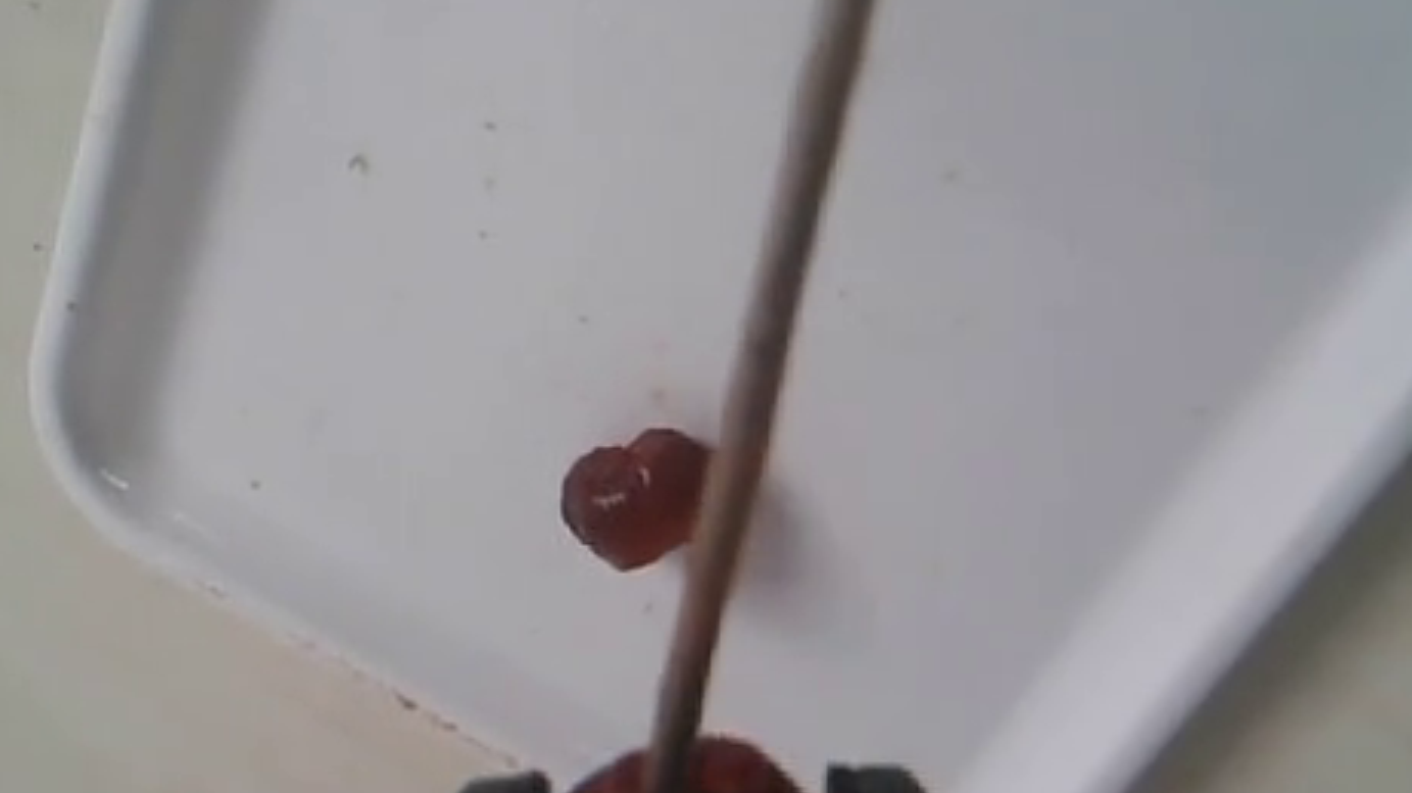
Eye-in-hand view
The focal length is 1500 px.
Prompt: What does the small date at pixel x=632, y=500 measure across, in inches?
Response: roughly 0.8 inches

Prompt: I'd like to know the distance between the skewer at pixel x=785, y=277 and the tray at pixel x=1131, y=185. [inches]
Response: roughly 1.9 inches

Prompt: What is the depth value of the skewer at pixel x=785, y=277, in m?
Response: roughly 0.220 metres

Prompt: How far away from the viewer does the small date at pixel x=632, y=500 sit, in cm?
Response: roughly 22.6 centimetres

